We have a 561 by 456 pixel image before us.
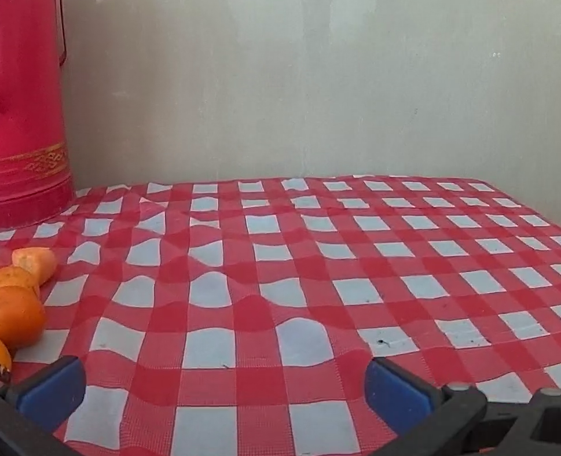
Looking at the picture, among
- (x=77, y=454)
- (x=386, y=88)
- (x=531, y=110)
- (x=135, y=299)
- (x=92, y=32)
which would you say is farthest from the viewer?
(x=531, y=110)

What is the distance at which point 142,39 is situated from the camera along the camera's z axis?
48.8 cm

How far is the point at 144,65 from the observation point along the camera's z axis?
501 millimetres

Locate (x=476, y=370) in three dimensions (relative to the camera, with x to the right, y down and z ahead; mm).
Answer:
(116, 79, 223)

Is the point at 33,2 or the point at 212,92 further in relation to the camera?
the point at 212,92

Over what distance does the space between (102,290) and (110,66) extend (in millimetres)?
335

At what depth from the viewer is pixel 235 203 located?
0.460m

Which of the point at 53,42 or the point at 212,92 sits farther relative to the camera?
the point at 212,92

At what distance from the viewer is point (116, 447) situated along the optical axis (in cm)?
16.3

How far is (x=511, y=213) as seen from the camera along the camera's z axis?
477 mm

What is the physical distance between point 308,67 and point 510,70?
0.332 meters

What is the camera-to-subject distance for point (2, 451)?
0.059 metres

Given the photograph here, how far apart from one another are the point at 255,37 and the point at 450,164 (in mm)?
335

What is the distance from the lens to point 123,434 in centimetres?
17.0

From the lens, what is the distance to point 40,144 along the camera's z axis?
15.61 inches

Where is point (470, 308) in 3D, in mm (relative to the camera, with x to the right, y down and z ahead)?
(138, 55, 286)

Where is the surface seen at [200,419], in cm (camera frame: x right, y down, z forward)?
(-3.7, 9.1, 18.8)

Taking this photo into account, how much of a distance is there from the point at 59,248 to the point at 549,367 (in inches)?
15.43

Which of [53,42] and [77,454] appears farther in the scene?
[53,42]

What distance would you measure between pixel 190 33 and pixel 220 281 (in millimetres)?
349

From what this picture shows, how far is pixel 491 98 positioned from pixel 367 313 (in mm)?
486

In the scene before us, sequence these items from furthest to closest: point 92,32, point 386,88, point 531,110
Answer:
point 531,110 → point 386,88 → point 92,32

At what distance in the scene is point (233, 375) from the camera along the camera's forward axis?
0.219 metres
